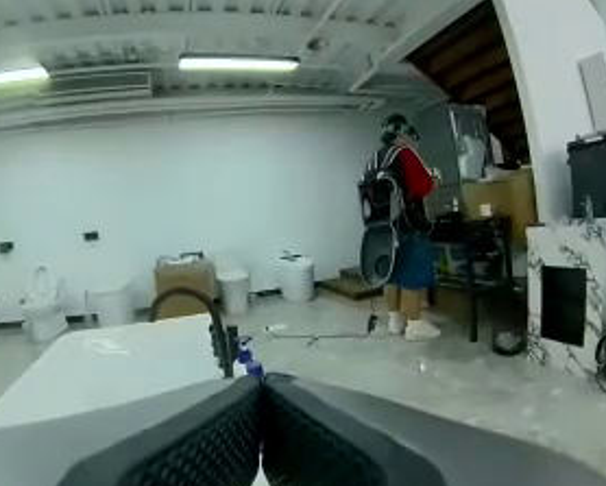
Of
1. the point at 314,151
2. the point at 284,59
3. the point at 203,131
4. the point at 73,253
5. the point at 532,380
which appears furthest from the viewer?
the point at 314,151

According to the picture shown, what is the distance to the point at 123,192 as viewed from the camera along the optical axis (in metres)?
3.56

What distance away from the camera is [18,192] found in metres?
3.04

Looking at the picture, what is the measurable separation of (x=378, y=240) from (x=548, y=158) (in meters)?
1.53

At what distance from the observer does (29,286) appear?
2.96 meters

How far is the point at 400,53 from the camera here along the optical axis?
324.0 centimetres

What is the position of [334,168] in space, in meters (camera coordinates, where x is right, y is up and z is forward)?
(0.471, 1.072, 4.709)

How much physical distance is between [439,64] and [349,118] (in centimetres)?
163.2

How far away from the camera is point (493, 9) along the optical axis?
2445 mm

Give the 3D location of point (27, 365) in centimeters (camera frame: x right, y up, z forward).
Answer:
(-235.7, -113.7, 224.4)

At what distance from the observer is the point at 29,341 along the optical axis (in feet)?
9.16

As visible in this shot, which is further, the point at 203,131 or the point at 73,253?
the point at 203,131

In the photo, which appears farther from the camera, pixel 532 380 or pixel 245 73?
pixel 245 73

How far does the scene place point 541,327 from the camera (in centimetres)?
174.6

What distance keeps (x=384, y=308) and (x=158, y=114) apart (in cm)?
349.9

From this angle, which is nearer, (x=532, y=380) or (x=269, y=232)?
(x=532, y=380)

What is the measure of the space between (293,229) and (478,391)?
10.465 ft

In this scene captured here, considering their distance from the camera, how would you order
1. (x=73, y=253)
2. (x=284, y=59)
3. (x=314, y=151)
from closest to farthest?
1. (x=284, y=59)
2. (x=73, y=253)
3. (x=314, y=151)

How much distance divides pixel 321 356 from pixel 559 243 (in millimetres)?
1708

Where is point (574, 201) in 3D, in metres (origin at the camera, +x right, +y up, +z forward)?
(2.071, 0.265, 2.146)

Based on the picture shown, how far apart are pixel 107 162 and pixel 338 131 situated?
3.23 meters

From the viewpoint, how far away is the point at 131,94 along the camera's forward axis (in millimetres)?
3076

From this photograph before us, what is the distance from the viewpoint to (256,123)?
4.19 metres
